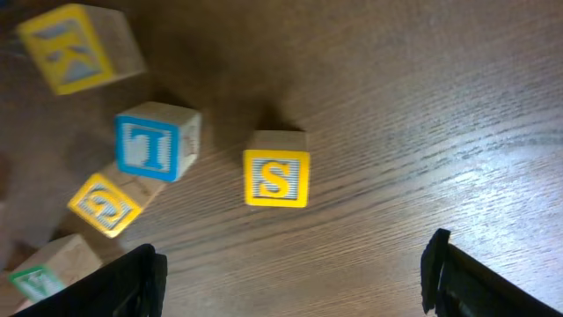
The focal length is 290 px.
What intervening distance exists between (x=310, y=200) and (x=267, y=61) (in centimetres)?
8.9

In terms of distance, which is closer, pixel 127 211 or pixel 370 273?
pixel 127 211

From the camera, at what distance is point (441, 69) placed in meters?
0.151

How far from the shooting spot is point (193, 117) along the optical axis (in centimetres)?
15.1

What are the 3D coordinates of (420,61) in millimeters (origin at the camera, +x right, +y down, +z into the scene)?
(75, -51, 150)

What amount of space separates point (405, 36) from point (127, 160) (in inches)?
6.09

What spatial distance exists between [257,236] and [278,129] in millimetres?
80

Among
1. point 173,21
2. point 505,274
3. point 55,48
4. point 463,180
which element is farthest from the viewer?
point 505,274

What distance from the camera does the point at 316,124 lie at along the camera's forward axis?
6.50 inches

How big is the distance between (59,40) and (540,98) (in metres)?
0.238

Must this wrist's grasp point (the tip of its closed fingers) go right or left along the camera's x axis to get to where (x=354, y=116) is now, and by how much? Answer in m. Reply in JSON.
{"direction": "right", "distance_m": 0.044}

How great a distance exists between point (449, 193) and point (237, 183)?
5.16 inches

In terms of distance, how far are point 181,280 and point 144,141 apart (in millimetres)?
127

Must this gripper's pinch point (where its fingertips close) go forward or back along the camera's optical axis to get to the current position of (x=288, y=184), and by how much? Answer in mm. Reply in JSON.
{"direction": "forward", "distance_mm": 47}

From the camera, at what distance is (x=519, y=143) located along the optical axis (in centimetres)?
15.9

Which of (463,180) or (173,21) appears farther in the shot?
(463,180)

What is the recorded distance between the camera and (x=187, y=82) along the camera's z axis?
0.157 metres

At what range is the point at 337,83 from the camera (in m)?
0.156

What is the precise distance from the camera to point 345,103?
161mm

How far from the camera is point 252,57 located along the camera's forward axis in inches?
5.90

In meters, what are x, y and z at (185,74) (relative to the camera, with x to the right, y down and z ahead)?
(-0.051, -0.045, 0.155)

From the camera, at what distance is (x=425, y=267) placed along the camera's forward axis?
0.302 ft

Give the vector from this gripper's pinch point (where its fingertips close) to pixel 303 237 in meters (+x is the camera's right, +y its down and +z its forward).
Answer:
(0.017, 0.020, 0.100)

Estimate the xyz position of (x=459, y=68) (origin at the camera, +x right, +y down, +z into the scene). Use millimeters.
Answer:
(96, -47, 150)

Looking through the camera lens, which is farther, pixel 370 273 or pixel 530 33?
pixel 370 273

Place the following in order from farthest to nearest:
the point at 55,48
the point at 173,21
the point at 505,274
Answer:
the point at 505,274 → the point at 173,21 → the point at 55,48

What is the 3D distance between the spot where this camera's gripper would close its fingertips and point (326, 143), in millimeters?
91
